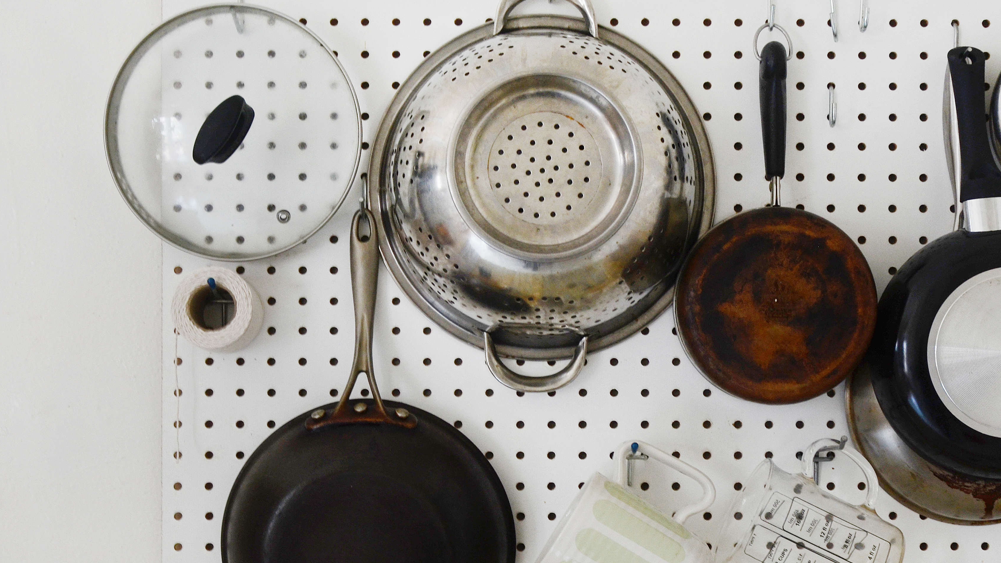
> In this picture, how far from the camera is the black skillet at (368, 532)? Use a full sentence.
The black skillet at (368, 532) lies at roughly 75.5 cm from the camera.
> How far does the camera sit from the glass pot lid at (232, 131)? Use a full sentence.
The image puts the glass pot lid at (232, 131) at a depth of 69.8 cm.
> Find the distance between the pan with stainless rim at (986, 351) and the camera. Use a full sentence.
The estimated depth of the pan with stainless rim at (986, 351) from the camera is 70.8 cm.
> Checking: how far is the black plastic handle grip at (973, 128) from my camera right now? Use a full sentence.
Relative to the camera, the black plastic handle grip at (973, 128) sits at a depth of 74.4 cm.
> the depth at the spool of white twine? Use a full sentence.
Looking through the camera, the spool of white twine is about 77.6 cm away.
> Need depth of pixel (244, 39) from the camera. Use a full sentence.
Judging by eye, pixel (244, 39) is 73.8 cm from the camera.
